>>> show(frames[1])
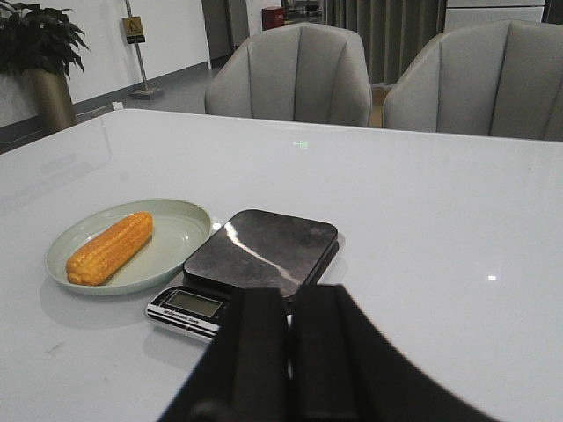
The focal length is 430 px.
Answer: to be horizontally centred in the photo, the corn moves right.
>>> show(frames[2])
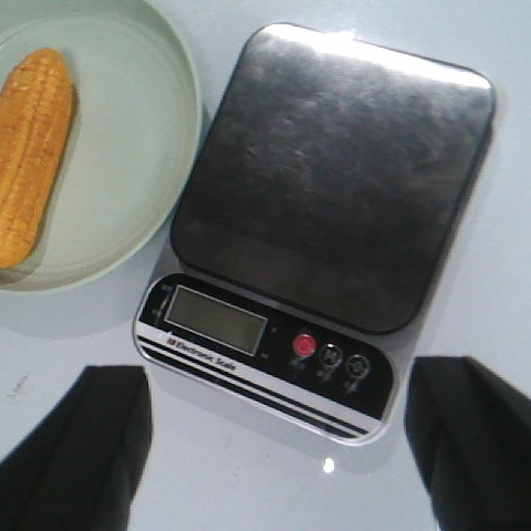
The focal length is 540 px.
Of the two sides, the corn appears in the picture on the left.
